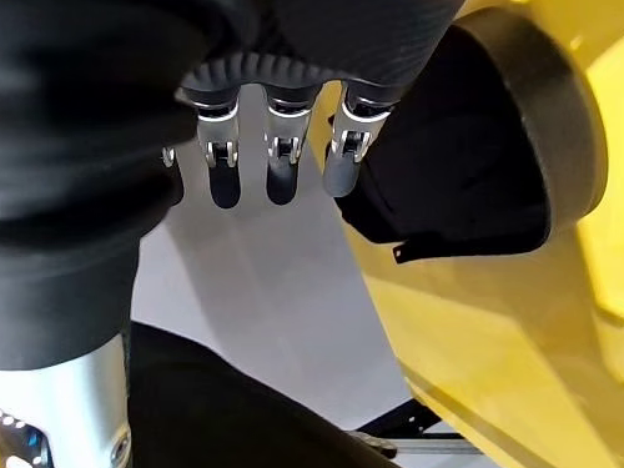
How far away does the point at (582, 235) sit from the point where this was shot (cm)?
26.1 cm
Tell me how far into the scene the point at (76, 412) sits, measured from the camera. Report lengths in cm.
6.4 cm
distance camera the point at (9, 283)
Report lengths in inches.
1.9 in
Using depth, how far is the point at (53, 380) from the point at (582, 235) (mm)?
287 mm
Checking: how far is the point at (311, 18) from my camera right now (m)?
0.073 m
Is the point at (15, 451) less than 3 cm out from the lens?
No
